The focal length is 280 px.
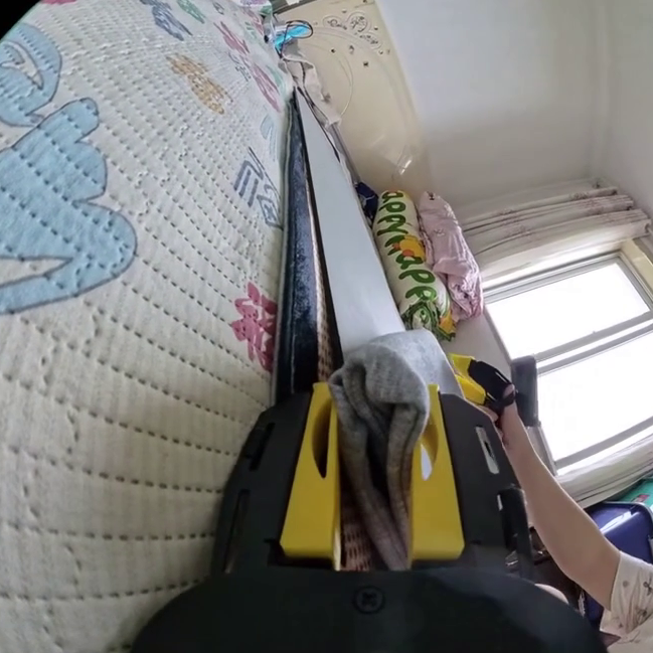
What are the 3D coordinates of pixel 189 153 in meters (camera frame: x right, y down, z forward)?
(-0.080, -0.099, 0.139)

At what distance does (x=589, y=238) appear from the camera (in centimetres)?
165.6

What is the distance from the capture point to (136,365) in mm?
78

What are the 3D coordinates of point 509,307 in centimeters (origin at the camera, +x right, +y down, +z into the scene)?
(150.1, -21.2, 204.1)

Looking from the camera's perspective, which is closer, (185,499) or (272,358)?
(185,499)

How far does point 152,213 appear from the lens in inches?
4.10

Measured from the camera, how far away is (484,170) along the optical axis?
2.107m

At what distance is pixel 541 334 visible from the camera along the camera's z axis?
1.794 m

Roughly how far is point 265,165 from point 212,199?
0.114m

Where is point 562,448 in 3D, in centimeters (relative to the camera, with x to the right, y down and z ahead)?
(156.2, 76.2, 131.7)

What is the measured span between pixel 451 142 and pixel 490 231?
82.3 cm

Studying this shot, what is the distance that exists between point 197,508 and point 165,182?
5.27 inches

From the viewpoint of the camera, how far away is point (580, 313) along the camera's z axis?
170.2cm

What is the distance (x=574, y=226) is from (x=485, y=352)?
1448 millimetres

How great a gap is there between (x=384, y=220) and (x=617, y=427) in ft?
7.197

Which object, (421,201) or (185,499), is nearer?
(185,499)

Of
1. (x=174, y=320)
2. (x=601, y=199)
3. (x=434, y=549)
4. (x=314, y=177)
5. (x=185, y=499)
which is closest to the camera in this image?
(x=434, y=549)

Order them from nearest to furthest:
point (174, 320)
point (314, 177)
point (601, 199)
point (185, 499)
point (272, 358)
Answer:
point (185, 499) → point (174, 320) → point (272, 358) → point (314, 177) → point (601, 199)

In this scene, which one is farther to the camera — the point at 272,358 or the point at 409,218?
the point at 409,218

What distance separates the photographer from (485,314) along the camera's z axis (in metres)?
1.812

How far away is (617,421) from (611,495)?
77.4cm

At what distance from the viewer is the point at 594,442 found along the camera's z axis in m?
1.224

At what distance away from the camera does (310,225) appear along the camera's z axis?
286 mm
